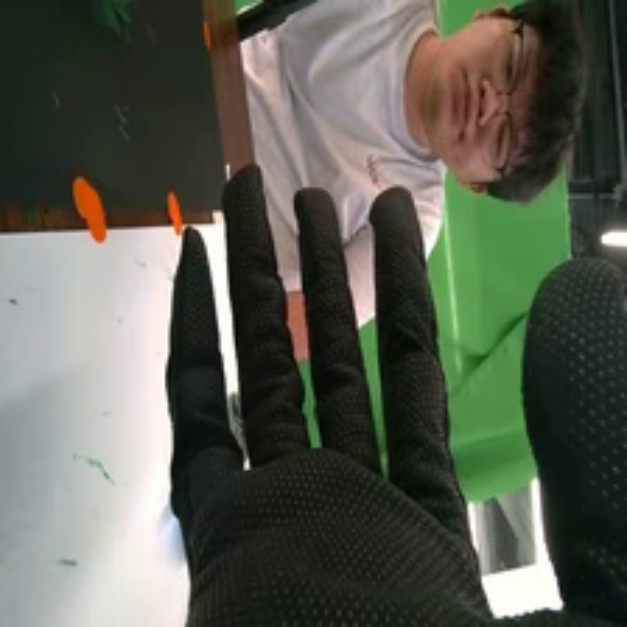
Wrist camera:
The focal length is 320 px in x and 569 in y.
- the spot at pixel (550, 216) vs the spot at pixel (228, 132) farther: the spot at pixel (550, 216)
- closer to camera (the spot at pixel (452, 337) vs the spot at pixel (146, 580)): the spot at pixel (146, 580)
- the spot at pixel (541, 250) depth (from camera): 4 ft
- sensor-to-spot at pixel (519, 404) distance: 4 ft
